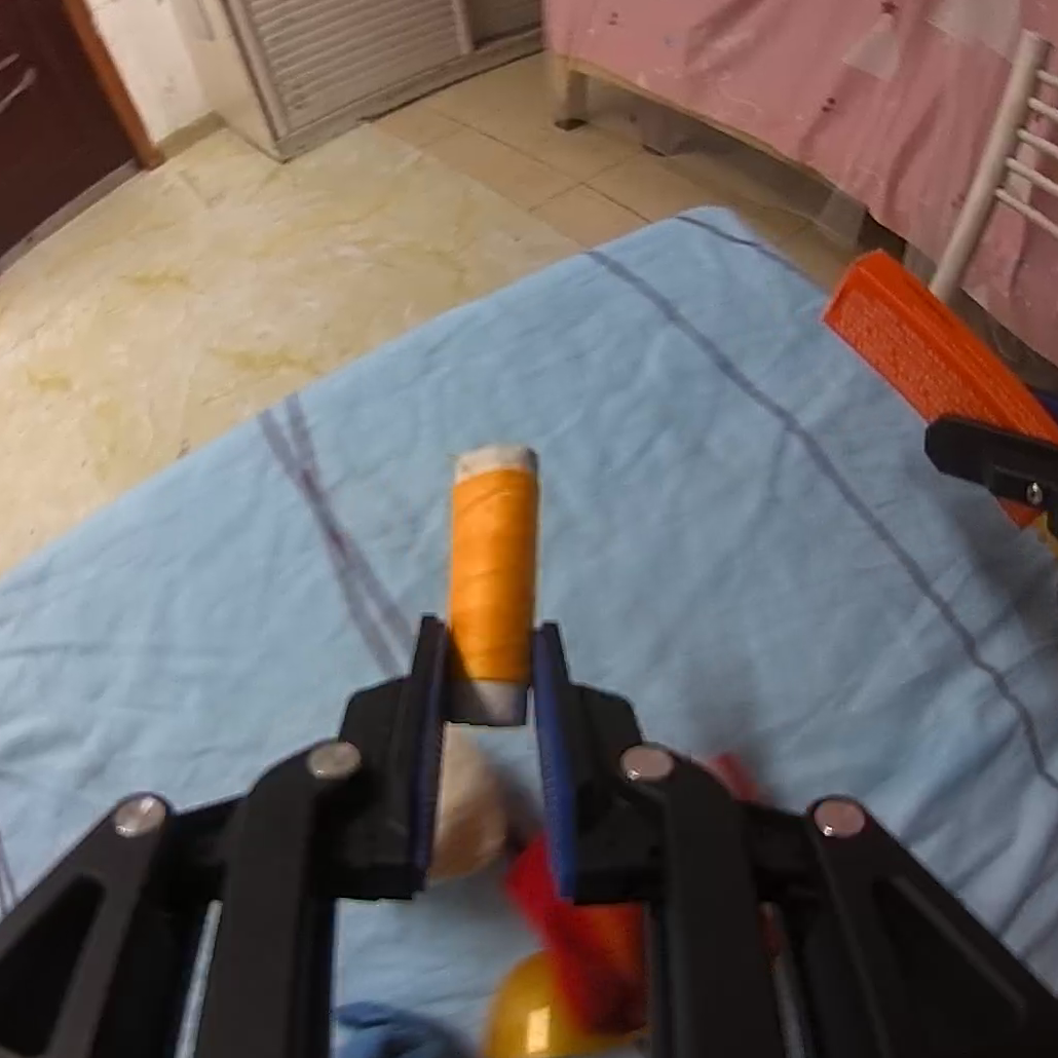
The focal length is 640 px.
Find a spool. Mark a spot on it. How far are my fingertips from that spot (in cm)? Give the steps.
Where the fingertips would meet: at (485, 661), depth ≈ 13.1 cm
Spool: at (497, 492), depth ≈ 12.5 cm
Ahead = object depth - fingertip depth = 12.5 - 13.1 = -0.6 cm
Right of the fingertips ≈ 0.2 cm
Down from the fingertips ≈ -3.5 cm
Straight-line distance = √(ahead² + right² + down²) = √((-0.6)² + 0.2² + (-3.5)²) = 3.6 cm
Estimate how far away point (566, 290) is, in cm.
26.9
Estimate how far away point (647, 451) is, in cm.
22.8
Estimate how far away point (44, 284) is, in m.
1.672
